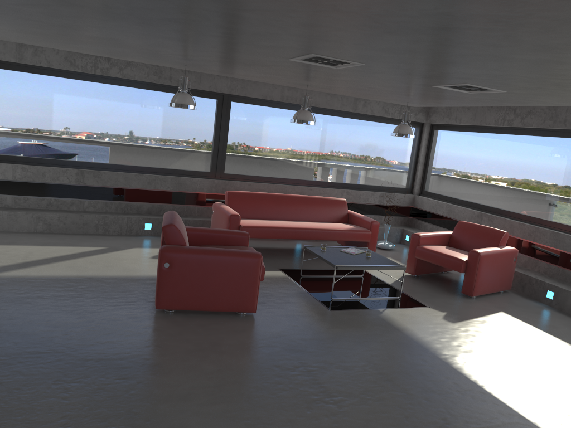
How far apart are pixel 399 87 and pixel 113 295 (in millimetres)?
4157

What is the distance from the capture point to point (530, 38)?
2.96m

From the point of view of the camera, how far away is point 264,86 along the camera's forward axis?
8668mm

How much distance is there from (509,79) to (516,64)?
834mm

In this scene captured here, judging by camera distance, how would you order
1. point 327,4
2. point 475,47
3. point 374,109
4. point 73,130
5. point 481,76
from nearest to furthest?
point 327,4, point 475,47, point 481,76, point 73,130, point 374,109

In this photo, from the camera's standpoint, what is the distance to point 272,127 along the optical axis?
29.6 feet

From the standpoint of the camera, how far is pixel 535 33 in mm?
2835

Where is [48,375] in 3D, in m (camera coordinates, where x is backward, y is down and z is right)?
(-3.55, 1.16, -1.70)

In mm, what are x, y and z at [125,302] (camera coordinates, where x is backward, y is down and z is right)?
(-5100, 917, -1648)

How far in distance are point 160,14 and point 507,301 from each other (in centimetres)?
577

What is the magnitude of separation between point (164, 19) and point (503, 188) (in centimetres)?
668

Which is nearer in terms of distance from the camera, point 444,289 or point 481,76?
point 481,76

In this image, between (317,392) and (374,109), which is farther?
(374,109)

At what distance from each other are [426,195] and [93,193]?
21.0 feet

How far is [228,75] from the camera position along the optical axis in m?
7.22

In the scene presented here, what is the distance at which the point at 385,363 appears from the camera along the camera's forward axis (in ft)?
14.5

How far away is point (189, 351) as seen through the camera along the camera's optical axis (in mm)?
4187

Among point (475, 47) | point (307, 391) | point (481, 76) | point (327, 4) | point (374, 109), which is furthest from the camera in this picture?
point (374, 109)

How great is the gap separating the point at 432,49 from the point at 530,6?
1.30m

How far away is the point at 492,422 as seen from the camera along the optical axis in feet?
12.0

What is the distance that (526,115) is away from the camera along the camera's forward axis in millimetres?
7840

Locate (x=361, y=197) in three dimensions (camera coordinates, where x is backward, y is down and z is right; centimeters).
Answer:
(-986, -34, 152)

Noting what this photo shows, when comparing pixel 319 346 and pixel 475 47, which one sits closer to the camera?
pixel 475 47
